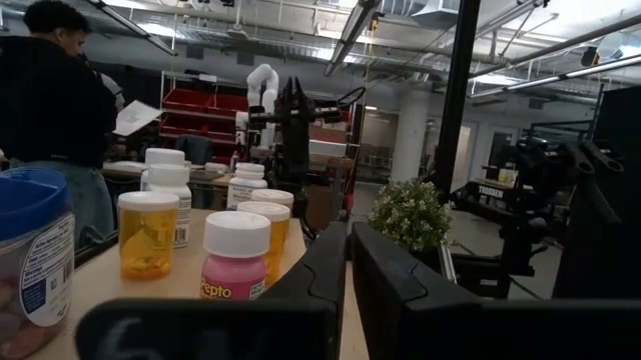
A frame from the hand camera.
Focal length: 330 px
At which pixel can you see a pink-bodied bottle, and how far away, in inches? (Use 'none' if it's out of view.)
(x=235, y=262), 9 inches

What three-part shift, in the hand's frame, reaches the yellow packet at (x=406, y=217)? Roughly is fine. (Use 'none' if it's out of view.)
none

